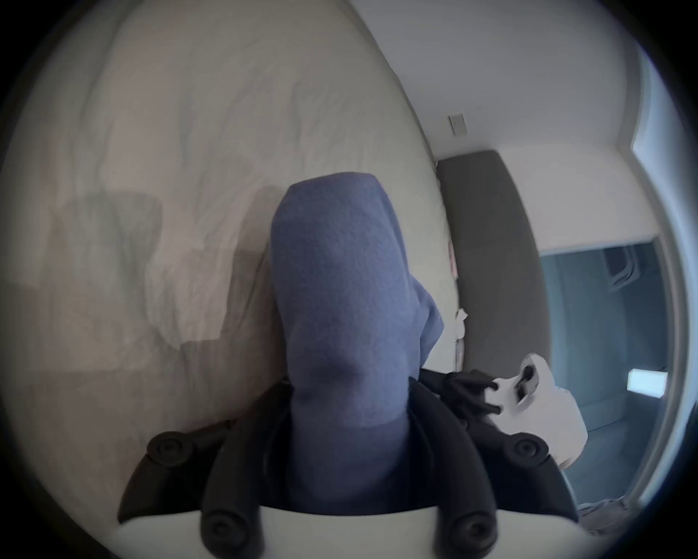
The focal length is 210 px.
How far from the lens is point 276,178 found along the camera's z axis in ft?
0.34

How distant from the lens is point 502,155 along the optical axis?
3.427ft

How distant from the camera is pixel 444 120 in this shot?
983 millimetres

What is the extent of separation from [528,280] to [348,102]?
43.53 inches

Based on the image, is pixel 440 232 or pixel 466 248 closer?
pixel 440 232

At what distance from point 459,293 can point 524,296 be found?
1.165ft

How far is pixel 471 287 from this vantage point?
0.96 meters

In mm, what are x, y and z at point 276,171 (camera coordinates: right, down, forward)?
(-41, -62, 102)

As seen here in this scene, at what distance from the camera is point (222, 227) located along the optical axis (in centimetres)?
7.7

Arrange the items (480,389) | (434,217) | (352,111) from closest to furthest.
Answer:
(480,389)
(352,111)
(434,217)

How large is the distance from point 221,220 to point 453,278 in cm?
97.8

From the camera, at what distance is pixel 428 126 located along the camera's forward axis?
1054 millimetres

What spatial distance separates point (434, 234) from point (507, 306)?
2.153 ft

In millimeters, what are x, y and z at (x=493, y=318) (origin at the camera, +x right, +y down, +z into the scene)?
(713, 190, 846)

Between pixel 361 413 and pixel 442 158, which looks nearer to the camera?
pixel 361 413

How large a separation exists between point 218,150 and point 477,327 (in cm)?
111.3

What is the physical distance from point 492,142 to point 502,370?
1.47m

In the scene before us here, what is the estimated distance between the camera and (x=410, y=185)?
38.6cm

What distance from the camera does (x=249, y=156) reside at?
0.283 feet

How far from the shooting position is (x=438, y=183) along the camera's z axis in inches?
43.37

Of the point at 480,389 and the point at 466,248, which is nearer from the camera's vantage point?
the point at 480,389

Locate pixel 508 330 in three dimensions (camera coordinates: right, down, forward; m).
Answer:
(0.772, 0.241, 0.786)

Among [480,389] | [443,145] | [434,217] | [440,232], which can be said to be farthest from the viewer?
[443,145]
